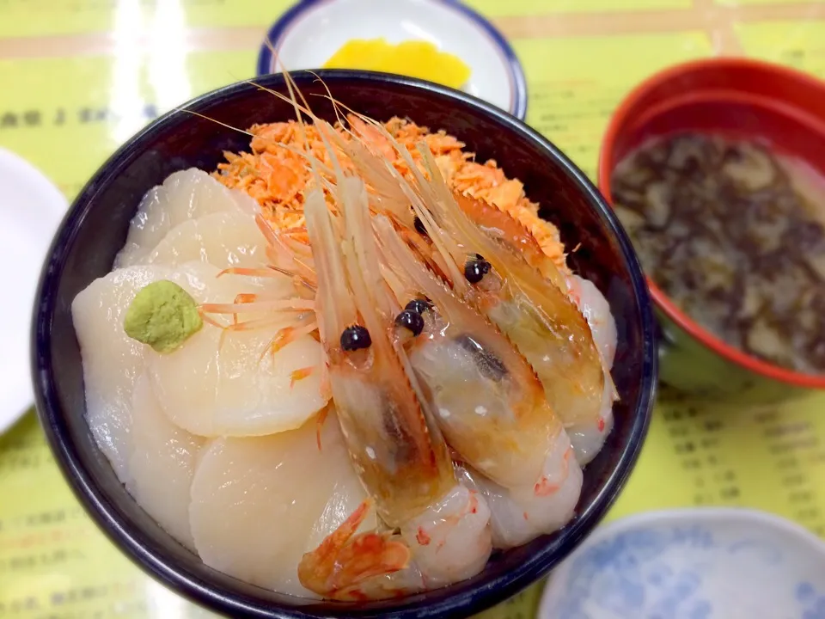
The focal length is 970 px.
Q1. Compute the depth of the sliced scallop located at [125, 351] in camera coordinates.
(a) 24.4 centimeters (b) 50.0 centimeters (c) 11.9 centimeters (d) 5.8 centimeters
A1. a

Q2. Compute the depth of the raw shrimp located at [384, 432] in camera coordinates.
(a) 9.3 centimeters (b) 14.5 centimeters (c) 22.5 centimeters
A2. c

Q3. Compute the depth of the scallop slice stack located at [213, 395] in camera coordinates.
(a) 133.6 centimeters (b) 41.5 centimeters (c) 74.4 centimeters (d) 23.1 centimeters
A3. d

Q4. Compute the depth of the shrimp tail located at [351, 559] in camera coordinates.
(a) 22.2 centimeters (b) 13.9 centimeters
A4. a

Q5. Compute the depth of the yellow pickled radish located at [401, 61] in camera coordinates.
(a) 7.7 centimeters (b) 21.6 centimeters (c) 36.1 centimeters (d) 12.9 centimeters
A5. c

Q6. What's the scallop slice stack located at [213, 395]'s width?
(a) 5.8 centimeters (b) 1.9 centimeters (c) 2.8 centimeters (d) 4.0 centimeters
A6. a

